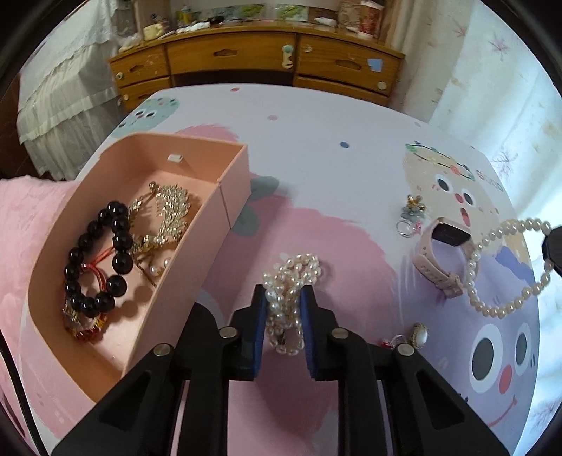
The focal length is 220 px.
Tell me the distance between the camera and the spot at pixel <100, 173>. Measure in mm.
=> Somewhere near 132 millimetres.
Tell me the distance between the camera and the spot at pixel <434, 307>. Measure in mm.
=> Somewhere near 130 millimetres.
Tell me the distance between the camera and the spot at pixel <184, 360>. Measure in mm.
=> Somewhere near 64 millimetres.
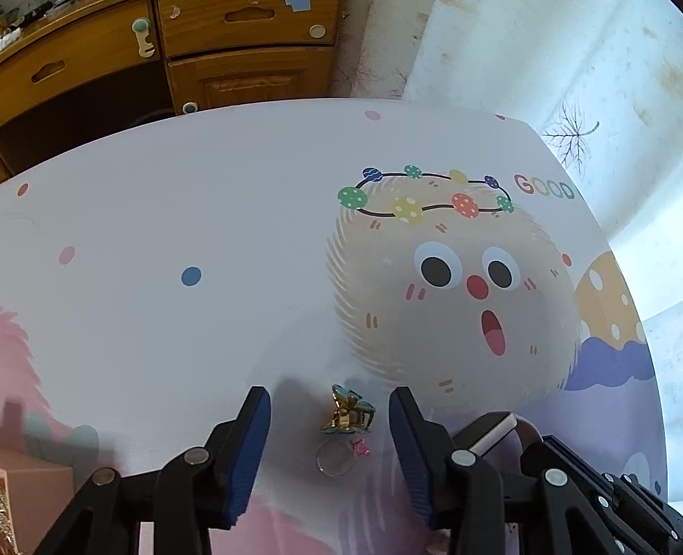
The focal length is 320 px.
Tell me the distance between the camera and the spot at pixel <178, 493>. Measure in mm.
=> Somewhere near 55 millimetres.
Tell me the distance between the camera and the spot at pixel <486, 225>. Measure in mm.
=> Somewhere near 198 millimetres.
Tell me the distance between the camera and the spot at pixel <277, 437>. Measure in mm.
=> Somewhere near 122 millimetres.
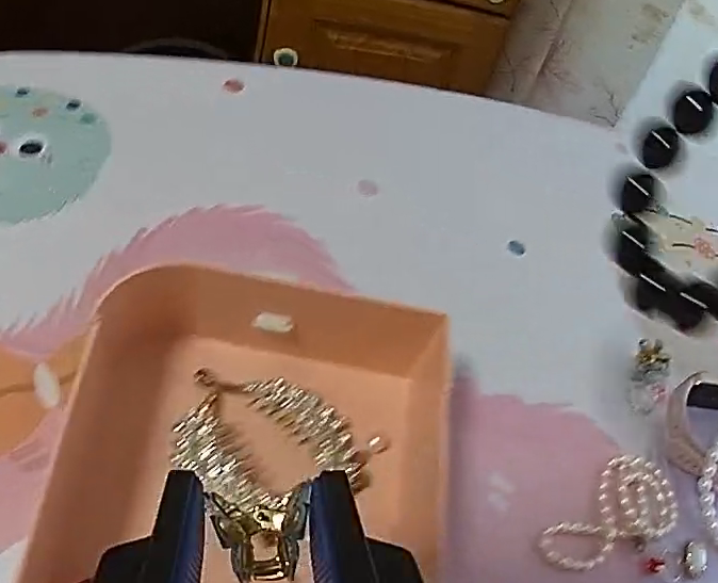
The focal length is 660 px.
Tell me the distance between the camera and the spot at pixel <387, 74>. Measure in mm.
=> Somewhere near 911 millimetres.
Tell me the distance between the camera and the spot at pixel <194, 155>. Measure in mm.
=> Somewhere near 351 millimetres.
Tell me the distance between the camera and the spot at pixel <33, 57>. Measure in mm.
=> Somewhere near 378 millimetres.
